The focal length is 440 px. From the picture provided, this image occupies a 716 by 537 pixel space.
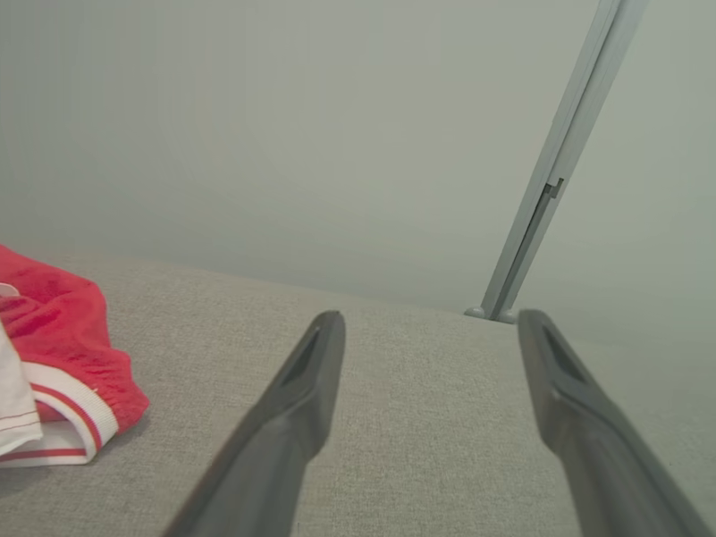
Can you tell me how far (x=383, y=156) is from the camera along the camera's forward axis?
0.68 metres

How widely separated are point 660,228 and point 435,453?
27.56 inches

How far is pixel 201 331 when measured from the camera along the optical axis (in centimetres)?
35.9

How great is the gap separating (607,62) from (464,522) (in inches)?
26.56

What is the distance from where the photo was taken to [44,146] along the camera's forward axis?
68.4 cm

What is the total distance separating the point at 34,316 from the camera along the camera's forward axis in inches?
10.47

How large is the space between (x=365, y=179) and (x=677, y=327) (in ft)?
2.34

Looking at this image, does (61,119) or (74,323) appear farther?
(61,119)

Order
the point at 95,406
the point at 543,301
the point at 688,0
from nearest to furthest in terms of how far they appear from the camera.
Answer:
the point at 95,406
the point at 688,0
the point at 543,301

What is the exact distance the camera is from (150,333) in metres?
0.34

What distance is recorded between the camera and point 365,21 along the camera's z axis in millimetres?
606

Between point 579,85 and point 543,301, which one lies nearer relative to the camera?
point 579,85

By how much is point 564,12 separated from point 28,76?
721 millimetres

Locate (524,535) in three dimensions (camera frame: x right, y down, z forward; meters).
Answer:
(0.093, 0.154, 0.229)

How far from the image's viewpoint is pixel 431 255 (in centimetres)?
74.7

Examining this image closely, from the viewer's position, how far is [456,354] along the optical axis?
0.40 meters

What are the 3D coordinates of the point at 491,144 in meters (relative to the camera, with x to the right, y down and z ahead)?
(0.206, -0.194, 0.667)

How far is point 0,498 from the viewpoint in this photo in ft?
0.71

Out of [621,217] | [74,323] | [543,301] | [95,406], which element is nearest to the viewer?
[95,406]

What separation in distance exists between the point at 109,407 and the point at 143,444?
28 millimetres

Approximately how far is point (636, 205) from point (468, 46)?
0.40 metres

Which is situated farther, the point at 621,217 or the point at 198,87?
the point at 621,217

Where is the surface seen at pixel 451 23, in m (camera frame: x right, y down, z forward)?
(0.128, -0.336, 0.601)
